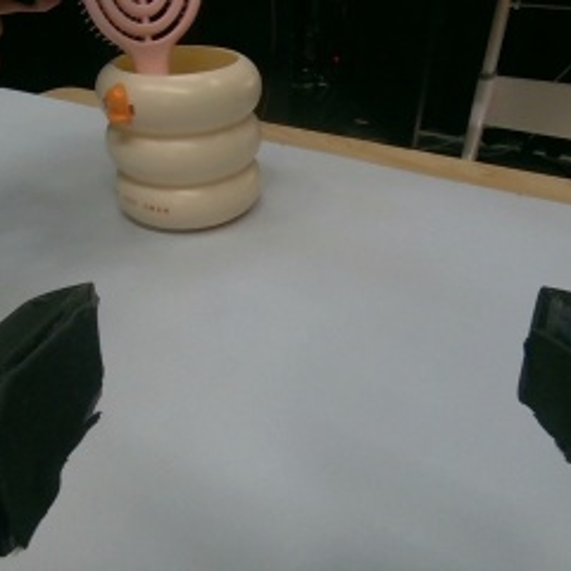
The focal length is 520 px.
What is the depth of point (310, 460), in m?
0.20
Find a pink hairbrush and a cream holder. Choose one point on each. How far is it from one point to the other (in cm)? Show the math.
Pink hairbrush: at (141, 24), depth ≈ 28.3 cm
Cream holder: at (184, 136), depth ≈ 30.4 cm
Offset in the image plane ≈ 6.0 cm
Depth offset = 30.4 − 28.3 = 2.1 cm
Total distance = √(offset in the image plane² + depth offset²) = √(6.0² + 2.1²) = 6.4 cm
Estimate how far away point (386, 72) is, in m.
1.80
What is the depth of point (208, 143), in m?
0.31
